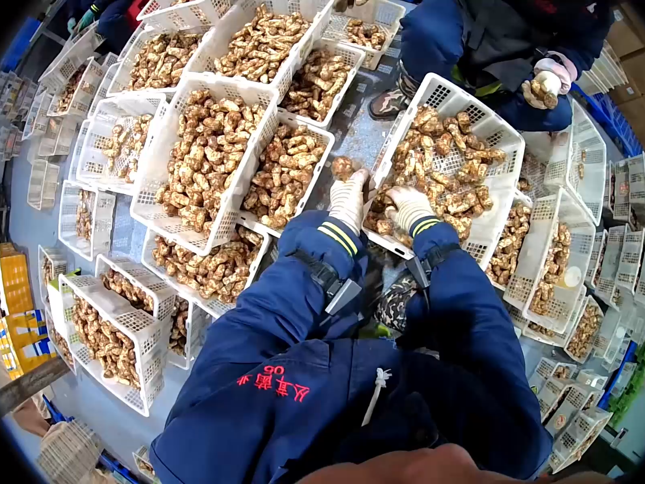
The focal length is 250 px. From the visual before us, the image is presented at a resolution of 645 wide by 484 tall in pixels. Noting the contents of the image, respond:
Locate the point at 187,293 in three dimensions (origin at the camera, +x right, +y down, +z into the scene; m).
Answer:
(-0.490, 0.188, 0.788)

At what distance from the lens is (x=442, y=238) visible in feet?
1.419

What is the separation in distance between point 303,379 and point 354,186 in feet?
1.038

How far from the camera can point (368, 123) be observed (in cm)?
87.3

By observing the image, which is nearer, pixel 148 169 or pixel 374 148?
pixel 148 169

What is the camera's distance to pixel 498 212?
0.531 metres

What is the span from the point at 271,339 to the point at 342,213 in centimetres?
23.0

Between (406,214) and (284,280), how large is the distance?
32.3 centimetres

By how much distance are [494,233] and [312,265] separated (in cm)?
47.7

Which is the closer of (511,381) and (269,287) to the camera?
(511,381)

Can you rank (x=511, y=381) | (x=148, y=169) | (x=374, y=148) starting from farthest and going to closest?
(x=374, y=148)
(x=148, y=169)
(x=511, y=381)

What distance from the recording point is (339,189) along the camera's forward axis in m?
0.438

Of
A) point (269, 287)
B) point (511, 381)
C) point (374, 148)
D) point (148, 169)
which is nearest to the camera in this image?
point (511, 381)

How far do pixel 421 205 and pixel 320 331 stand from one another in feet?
1.165

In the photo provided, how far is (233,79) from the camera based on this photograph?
0.561 metres

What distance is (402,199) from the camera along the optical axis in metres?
0.552

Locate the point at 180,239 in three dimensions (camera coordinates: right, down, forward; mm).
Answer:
(-390, -5, 596)

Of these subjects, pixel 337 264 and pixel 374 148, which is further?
pixel 374 148

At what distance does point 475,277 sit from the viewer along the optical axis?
1.124ft

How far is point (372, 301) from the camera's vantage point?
0.902 metres

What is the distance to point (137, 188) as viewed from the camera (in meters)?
0.606

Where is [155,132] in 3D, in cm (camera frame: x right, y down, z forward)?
(-52.8, -33.9, 58.7)

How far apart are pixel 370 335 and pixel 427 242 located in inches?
19.77
